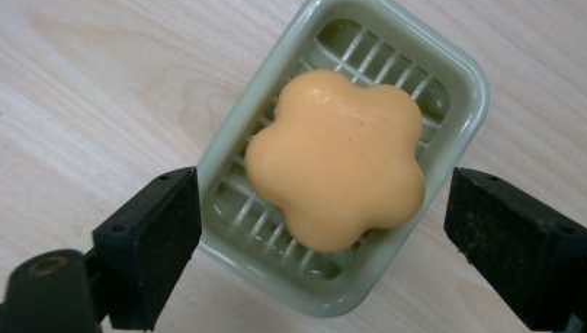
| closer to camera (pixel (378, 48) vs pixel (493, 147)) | pixel (378, 48) |
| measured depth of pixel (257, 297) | 16.0 centimeters |
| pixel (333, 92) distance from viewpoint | 10.6 centimeters |
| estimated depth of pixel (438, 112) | 14.4 centimeters |
